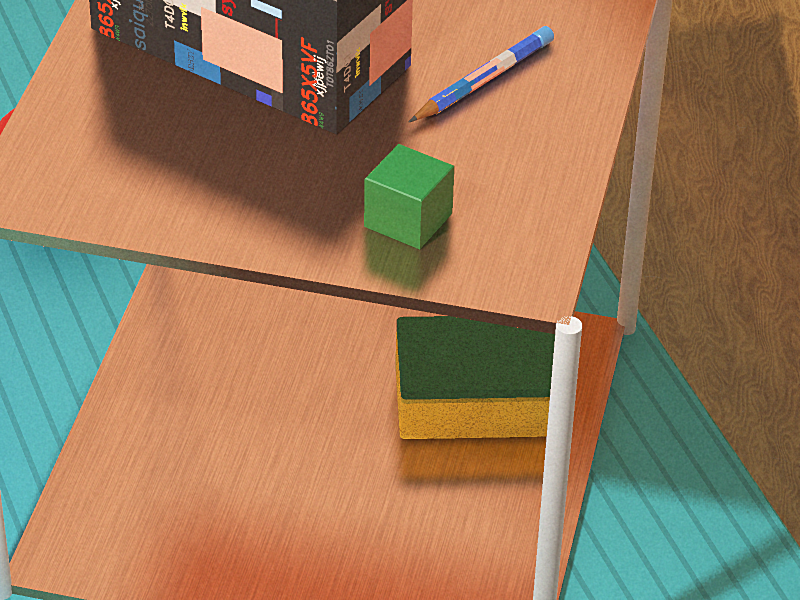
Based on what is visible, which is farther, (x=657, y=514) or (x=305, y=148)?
(x=657, y=514)

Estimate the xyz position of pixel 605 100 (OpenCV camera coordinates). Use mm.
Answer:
(94, -91, 1171)

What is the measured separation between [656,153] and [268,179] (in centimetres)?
51.6

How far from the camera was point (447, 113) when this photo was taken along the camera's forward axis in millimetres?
1161

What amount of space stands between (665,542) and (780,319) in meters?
0.229

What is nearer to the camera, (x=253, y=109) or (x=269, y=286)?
(x=253, y=109)

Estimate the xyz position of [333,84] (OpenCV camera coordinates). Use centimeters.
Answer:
(-2.9, -9.5, 113.0)

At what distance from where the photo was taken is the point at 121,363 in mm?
1376

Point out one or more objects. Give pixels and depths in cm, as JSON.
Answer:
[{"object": "pencil", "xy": [485, 73], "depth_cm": 117.2}, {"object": "sponge", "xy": [471, 379], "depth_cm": 132.1}]

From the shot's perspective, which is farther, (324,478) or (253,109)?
(324,478)

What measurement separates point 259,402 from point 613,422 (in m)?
0.188

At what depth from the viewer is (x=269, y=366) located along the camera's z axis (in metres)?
1.377

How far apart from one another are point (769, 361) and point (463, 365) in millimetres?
257

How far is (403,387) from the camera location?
1.316 metres

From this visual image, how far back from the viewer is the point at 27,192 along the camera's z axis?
1.115m

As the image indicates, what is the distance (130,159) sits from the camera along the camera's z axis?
1.133m

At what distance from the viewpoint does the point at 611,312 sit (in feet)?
4.668

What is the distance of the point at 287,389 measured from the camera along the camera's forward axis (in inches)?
53.70
